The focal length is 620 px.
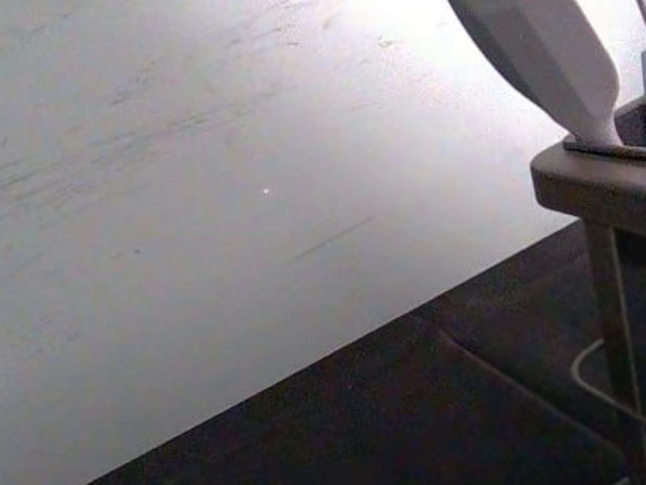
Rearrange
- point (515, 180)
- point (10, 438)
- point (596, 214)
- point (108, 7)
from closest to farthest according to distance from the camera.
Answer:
point (596, 214)
point (108, 7)
point (10, 438)
point (515, 180)

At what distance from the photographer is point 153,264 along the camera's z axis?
2.225ft

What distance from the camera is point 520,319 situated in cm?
40.3

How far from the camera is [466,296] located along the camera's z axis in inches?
17.72

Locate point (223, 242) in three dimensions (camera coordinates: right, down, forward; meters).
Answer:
(-0.113, 0.000, 0.703)

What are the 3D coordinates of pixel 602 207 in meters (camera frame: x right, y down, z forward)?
(0.074, -0.009, 0.172)

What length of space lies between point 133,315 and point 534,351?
46.1 centimetres

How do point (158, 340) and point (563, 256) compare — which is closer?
point (563, 256)

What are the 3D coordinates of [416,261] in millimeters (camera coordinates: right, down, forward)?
(119, 25, 812)

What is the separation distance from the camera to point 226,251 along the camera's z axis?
0.71 m

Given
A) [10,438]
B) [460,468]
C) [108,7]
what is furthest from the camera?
[10,438]

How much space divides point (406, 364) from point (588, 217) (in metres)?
0.24

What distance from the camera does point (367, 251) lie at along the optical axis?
78.1cm

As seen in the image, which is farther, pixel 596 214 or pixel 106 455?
pixel 106 455

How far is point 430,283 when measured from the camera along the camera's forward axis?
2.727ft

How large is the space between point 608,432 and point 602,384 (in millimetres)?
30

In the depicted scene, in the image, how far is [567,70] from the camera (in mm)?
164

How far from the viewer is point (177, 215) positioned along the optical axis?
67.5 centimetres

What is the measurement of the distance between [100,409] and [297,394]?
1.279 feet

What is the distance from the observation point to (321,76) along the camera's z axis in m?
0.70

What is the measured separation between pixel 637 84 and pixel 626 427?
775 mm

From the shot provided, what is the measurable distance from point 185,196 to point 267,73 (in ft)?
0.52

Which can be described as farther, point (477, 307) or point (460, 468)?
point (477, 307)
